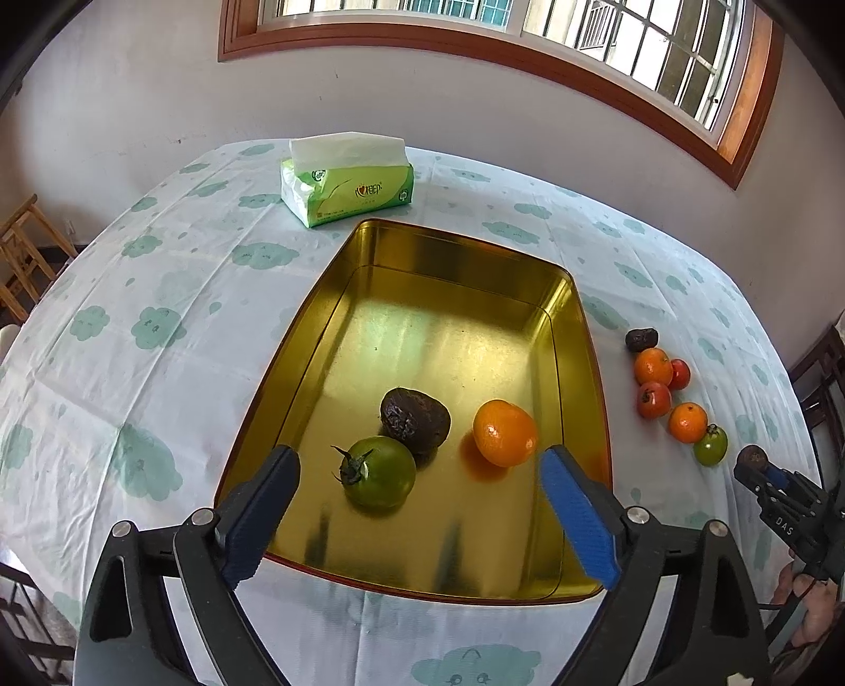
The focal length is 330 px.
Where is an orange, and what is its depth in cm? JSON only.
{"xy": [504, 432], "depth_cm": 16.7}
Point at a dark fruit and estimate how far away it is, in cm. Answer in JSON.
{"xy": [415, 413], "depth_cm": 16.4}
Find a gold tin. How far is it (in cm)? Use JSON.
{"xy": [475, 253], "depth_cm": 25.0}
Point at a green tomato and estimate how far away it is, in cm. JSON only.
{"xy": [381, 470], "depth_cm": 14.2}
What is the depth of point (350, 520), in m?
0.15
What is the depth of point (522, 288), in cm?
26.1
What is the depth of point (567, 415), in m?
0.20
